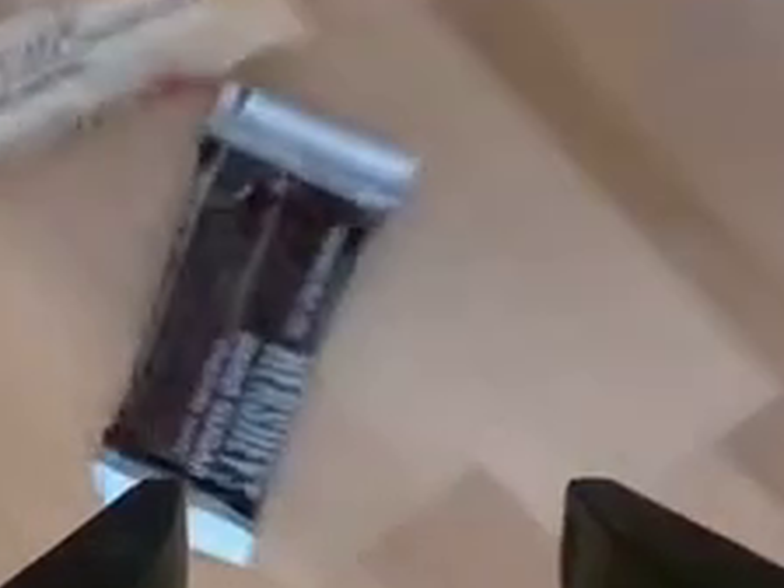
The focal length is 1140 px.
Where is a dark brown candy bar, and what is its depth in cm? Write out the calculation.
Location: (246, 337)
Opposite edges: (165, 274), (322, 342)
Apparent size = √((322 − 165)² + (342 − 274)²) = 171 px
Physical size ≈ 2.7 cm
Distance = focal length × physical size / apparent size = 1140 × 2.7 / 171 = 18.0 cm
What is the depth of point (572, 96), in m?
0.163
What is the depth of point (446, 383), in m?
0.183
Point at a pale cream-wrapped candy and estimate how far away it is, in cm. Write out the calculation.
Location: (22, 57)
Opposite edges: (10, 16), (61, 135)
Apparent size = √((61 − 10)² + (135 − 16)²) = 129 px
Physical size ≈ 1.8 cm
Distance = focal length × physical size / apparent size = 1140 × 1.8 / 129 = 15.9 cm
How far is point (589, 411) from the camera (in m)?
0.180
